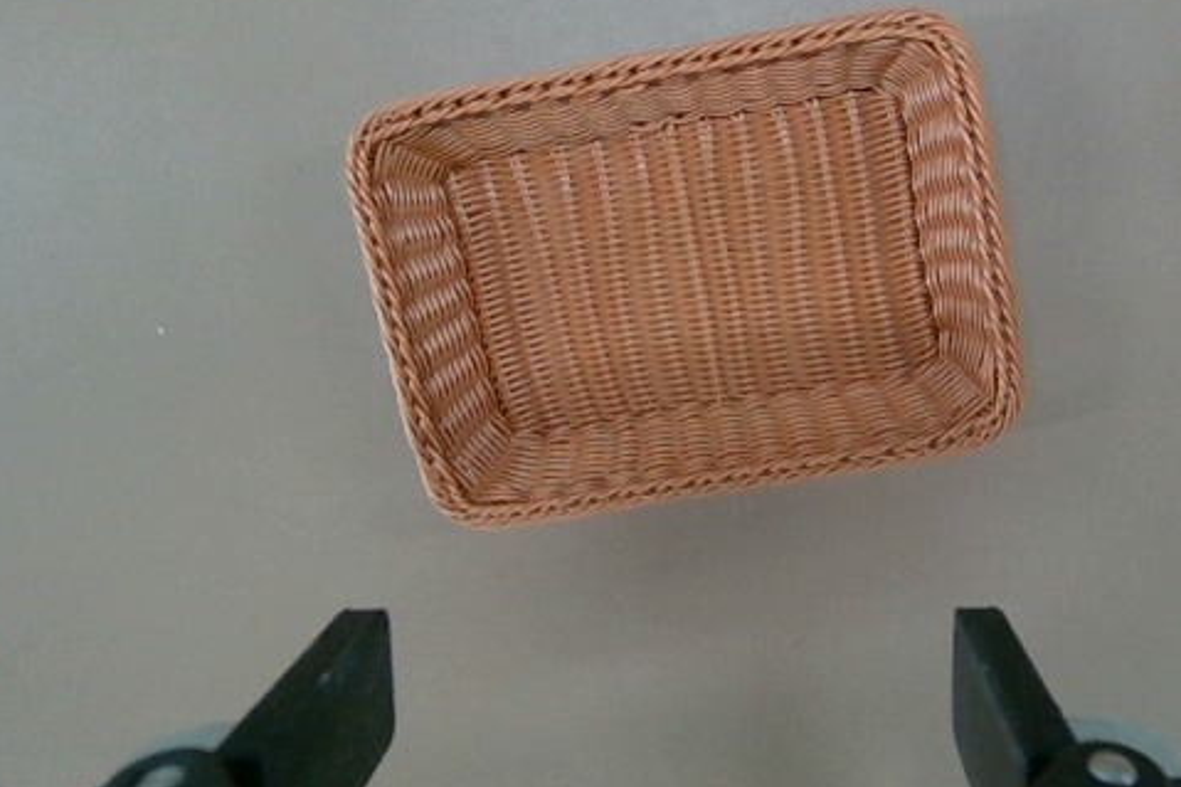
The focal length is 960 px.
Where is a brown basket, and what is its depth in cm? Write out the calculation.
Pixel: (679, 67)
Opposite edges: (381, 329), (1001, 216)
Apparent span = sqrt((1001 - 381)^2 + (329 - 216)^2) = 630 px
Physical span: about 34.7 cm
Distance = focal length * physical span / apparent span = 960 * 34.7 / 630 = 52.9 cm
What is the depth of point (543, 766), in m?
0.635
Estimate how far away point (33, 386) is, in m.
0.606
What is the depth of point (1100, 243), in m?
0.579
